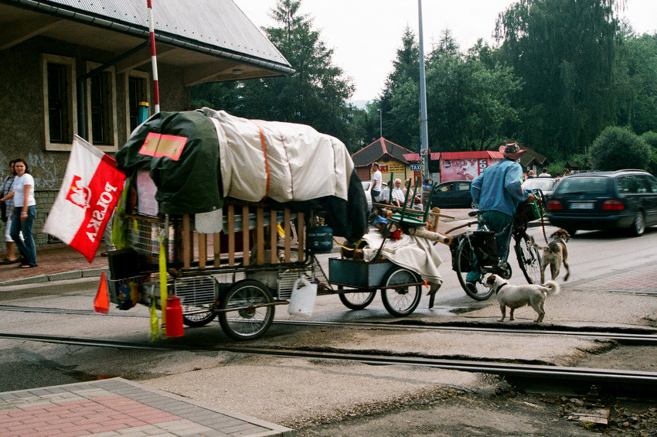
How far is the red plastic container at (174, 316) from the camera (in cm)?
549.6
